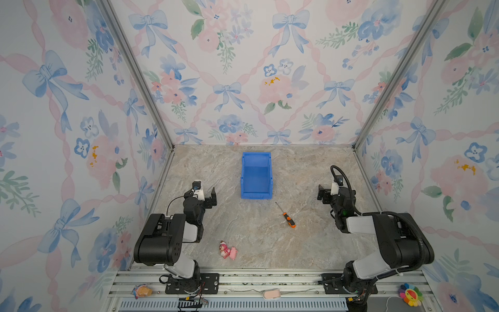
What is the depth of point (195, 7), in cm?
72.6
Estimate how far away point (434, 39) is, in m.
0.730
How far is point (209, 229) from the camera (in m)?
0.894
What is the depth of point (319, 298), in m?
0.732
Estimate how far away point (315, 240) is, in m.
0.870
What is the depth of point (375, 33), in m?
0.787
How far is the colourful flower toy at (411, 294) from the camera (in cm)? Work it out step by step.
Real size: about 7.1 cm
Edges: (405, 301), (417, 287)
Size in the image = sqrt((417 - 405)^2 + (301 - 287)^2) = 18 px
Focal length: about 190 px
Depth = focal length * real size / size in the image = 190 * 7.1 / 18 = 74.9 cm
